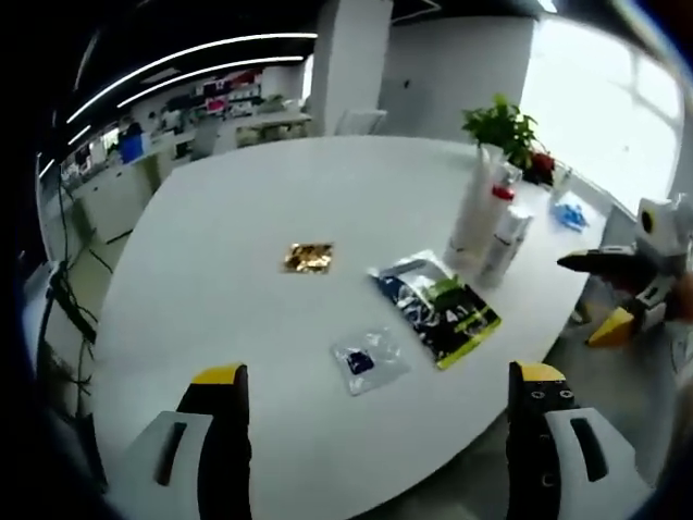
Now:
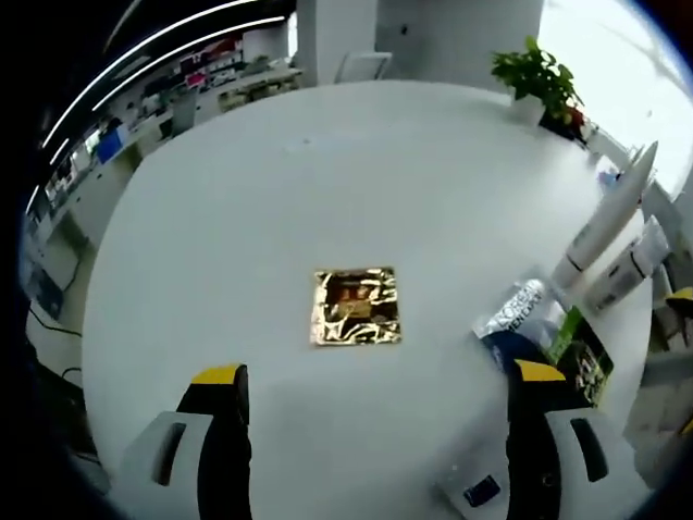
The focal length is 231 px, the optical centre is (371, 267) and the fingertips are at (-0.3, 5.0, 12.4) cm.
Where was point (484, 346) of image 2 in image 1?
[376, 281]
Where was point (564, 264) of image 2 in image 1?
[449, 249]
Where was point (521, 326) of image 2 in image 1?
[402, 276]
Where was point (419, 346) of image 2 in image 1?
[337, 278]
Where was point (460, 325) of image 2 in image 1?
[364, 271]
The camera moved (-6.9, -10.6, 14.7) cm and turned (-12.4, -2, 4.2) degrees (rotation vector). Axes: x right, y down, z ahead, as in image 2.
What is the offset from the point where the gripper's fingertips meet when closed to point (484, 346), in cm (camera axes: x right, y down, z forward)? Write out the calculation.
Same point in image 1: (376, 281)
Lens distortion: too large to triangulate
Depth ≈ 14.9 cm
Right of the camera ≈ 8.4 cm
Down from the camera ≈ 5.8 cm
From the fingertips = (right, down, depth) - fingertips = (8.4, 5.8, 14.9) - (-0.3, 5.0, 12.4) = (8.7, 0.8, 2.5) cm
Between the fingers? no
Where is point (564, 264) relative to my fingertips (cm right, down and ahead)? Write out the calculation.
Same point in image 1: (449, 249)
Lens distortion: too large to triangulate
Depth ≈ 16.8 cm
Right of the camera ≈ 19.0 cm
Down from the camera ≈ -0.3 cm
From the fingertips = (right, down, depth) - fingertips = (19.0, -0.3, 16.8) - (-0.3, 5.0, 12.4) = (19.3, -5.3, 4.4) cm
Between the fingers? no
